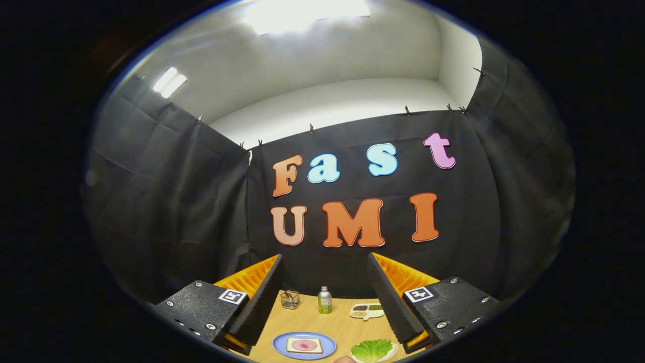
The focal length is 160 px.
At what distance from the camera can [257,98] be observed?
251.6cm

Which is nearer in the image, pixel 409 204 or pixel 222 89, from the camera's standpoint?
pixel 409 204

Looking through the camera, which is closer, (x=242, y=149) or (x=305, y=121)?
(x=242, y=149)

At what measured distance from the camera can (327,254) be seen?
0.935 m

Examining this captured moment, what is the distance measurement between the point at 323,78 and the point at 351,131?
212.9 centimetres

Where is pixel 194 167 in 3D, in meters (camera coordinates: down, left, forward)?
(-0.162, 0.933, 0.871)

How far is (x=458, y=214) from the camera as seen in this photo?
720mm

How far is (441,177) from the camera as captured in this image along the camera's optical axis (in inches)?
32.33

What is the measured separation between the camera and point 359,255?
2.821 feet

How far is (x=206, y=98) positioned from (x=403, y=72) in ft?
12.579

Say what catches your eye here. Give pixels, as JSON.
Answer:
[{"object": "blue round plate", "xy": [280, 347]}]

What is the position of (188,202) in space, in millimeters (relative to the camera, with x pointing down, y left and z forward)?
(110, 911, 797)

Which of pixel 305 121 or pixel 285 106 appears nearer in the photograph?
pixel 305 121

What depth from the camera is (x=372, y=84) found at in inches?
90.87

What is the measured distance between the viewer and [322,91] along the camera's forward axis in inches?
96.03

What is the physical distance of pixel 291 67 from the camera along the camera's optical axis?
1.967 metres

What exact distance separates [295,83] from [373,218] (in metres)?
2.891

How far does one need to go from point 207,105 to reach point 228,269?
11.025ft
